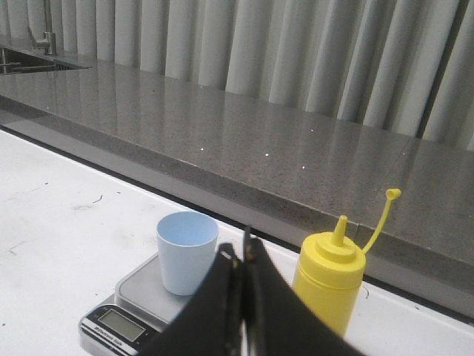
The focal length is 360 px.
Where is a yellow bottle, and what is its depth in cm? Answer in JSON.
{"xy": [331, 261], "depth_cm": 34.1}
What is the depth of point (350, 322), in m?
0.50
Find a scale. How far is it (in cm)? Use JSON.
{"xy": [119, 326], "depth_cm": 41.8}
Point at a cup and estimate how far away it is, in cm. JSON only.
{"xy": [188, 233], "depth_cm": 46.5}
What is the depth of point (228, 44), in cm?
134.9
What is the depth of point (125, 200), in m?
0.72
